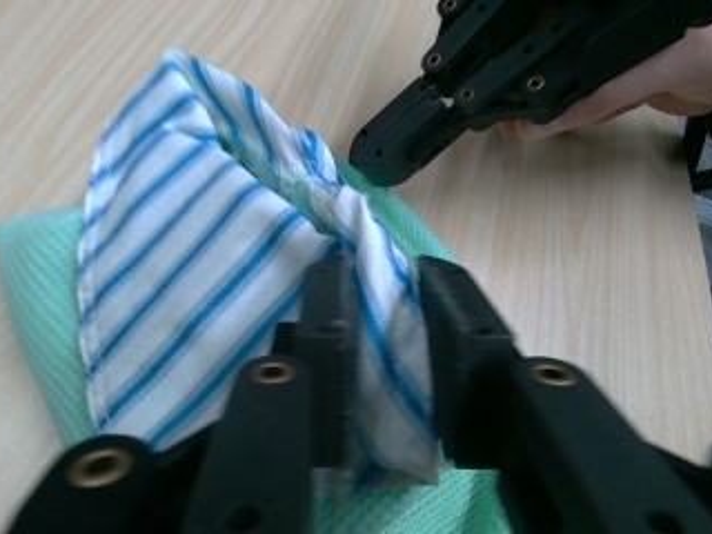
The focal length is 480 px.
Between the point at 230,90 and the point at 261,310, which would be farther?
the point at 230,90

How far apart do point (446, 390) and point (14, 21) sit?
0.889 ft

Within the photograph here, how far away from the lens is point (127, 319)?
0.430 ft

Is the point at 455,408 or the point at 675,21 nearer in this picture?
the point at 455,408

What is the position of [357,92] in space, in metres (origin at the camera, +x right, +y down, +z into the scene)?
(0.001, -0.092, 0.253)

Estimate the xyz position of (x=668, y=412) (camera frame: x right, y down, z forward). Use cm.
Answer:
(12.1, 5.7, 19.0)

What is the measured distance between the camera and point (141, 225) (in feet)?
0.476

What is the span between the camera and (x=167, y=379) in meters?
0.118

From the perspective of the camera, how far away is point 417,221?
0.206 meters

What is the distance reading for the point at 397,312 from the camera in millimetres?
96

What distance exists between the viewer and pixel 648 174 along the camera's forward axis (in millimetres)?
268

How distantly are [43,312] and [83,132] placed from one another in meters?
0.091

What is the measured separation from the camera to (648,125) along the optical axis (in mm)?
293

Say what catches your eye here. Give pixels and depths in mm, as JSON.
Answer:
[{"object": "flat mint-green cloth", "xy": [36, 277], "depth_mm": 153}]

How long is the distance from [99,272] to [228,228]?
5.0 cm

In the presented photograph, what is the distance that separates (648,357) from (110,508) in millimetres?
211

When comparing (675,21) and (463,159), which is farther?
(463,159)

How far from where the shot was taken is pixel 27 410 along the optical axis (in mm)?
140
